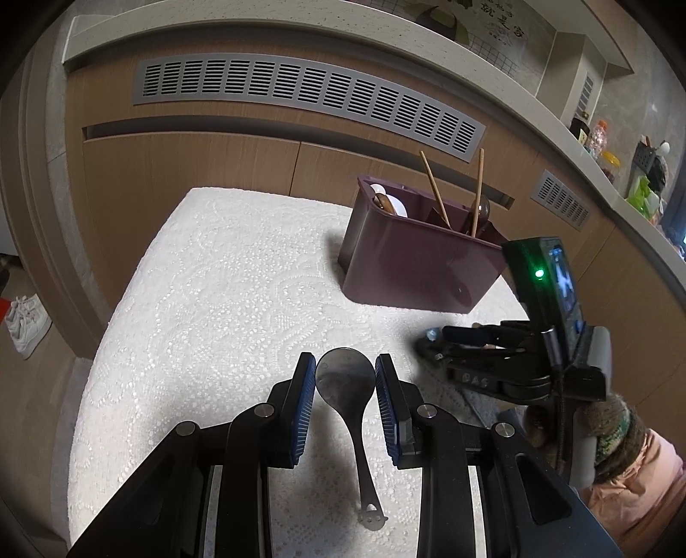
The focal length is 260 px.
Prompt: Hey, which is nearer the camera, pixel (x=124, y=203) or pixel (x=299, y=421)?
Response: Pixel (x=299, y=421).

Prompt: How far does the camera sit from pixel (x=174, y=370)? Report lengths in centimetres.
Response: 16.3 centimeters.

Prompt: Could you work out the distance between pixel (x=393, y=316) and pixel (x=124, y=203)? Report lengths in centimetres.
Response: 51.9 centimeters.

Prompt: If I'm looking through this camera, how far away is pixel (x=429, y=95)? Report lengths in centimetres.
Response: 31.2 centimeters.

